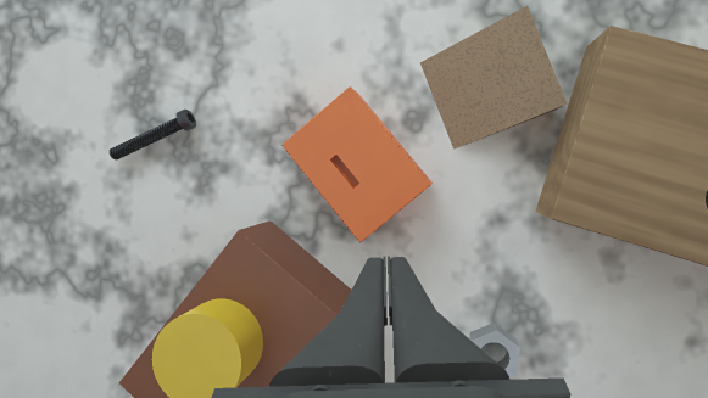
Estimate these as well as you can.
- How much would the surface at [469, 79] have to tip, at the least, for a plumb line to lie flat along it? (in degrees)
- Approximately 65°
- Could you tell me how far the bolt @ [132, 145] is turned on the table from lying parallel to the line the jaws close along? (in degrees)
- Approximately 22°
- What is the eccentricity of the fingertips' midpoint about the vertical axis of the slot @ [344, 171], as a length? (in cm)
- Approximately 5 cm
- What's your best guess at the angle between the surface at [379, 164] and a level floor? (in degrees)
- Approximately 0°
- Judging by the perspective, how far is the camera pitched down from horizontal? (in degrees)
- Approximately 78°
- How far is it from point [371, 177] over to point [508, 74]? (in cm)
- Approximately 9 cm
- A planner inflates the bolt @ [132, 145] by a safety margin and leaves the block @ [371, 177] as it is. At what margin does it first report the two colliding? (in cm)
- Approximately 6 cm
